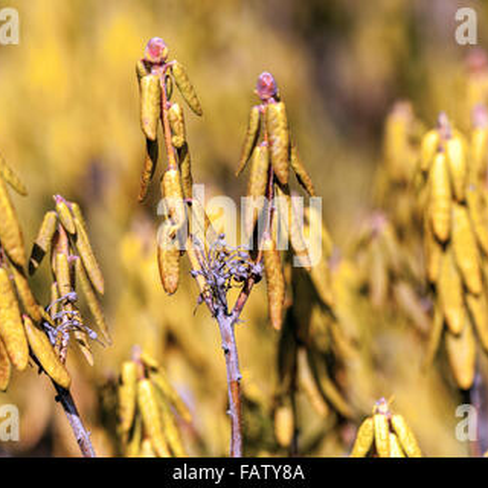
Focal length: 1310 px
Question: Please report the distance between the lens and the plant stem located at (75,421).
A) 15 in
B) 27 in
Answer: A

